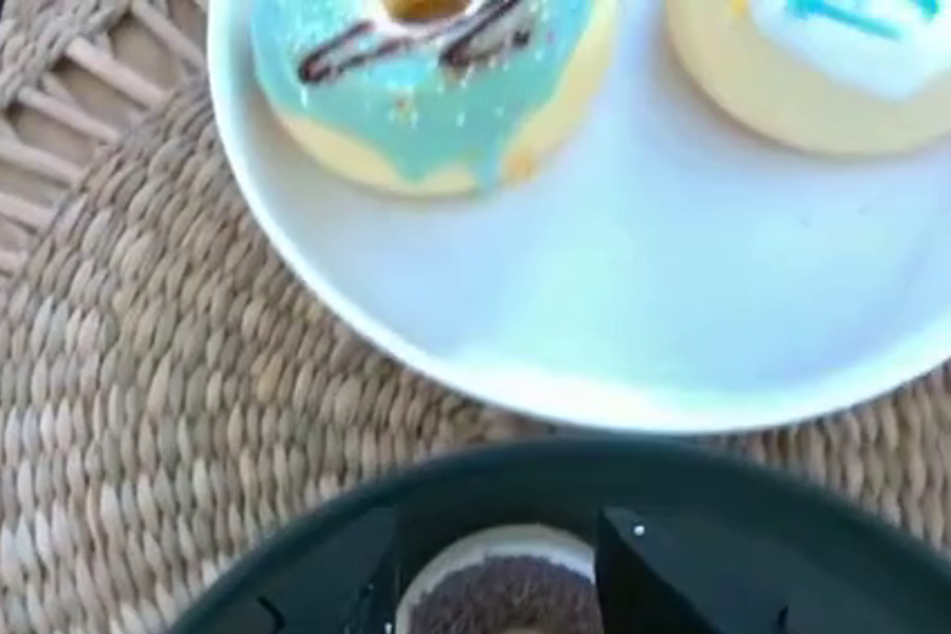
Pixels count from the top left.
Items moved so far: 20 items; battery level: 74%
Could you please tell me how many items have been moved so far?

So far, 20 items have been moved.

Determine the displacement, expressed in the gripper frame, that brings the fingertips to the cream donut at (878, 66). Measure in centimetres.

right by 7.5, up by 7.1, forward by 5.7

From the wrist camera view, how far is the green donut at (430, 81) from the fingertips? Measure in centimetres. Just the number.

9.2

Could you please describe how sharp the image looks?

Soft and slightly blurry

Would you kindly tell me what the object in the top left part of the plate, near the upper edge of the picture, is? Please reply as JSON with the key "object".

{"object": "donut"}

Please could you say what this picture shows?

A close view from above shows iced donuts on a white plate and a dark-topped donut on a dark plate, partly between gripper fingers, all over a woven mat.

